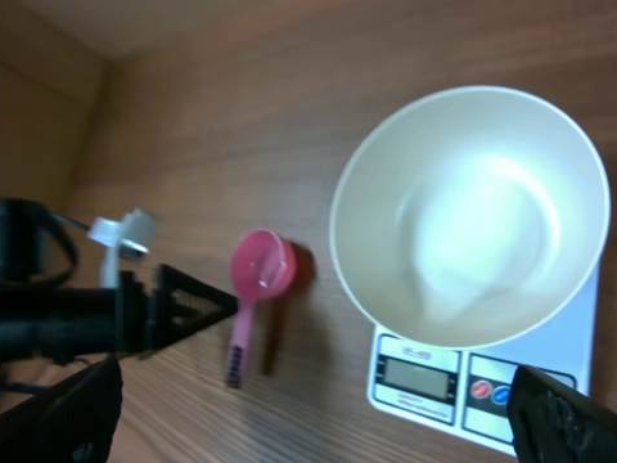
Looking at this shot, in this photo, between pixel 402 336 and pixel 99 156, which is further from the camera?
pixel 99 156

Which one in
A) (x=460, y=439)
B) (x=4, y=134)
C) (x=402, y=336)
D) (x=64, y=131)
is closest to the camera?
(x=402, y=336)

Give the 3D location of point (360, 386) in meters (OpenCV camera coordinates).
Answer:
(0.046, 0.137, 0.367)

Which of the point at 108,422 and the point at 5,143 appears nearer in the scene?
the point at 108,422

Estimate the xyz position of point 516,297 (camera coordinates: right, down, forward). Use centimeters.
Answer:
(14.1, 4.5, 27.9)

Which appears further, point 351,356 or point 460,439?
point 351,356

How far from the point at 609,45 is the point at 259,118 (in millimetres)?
373

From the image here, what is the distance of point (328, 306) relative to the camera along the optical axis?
407 mm

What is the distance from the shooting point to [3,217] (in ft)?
1.015

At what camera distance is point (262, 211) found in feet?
1.618

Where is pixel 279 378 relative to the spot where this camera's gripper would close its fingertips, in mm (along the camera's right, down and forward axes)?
(-30, 113, 324)

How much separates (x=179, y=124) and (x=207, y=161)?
113mm

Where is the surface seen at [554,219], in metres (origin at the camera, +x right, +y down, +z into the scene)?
(0.169, -0.008, 0.282)

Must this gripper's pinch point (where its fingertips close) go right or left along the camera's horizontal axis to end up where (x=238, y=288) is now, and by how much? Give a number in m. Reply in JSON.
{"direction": "left", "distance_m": 0.074}

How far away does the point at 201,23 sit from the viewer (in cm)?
68.8

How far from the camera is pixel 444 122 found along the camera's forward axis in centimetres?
29.2

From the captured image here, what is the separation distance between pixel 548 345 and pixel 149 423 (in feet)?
1.499

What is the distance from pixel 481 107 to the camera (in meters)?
0.270

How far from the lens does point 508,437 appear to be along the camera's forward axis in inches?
10.99

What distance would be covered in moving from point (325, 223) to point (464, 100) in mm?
200

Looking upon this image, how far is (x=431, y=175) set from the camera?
32.4 centimetres

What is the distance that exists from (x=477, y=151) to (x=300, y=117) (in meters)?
0.249

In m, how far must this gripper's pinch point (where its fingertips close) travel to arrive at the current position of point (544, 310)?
0.182

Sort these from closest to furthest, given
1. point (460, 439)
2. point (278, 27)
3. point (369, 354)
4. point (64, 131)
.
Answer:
1. point (460, 439)
2. point (369, 354)
3. point (278, 27)
4. point (64, 131)

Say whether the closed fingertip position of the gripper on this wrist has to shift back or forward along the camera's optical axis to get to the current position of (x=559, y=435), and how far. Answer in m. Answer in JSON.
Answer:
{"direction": "back", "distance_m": 0.020}

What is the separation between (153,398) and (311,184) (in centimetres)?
33.1

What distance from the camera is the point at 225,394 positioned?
454 mm
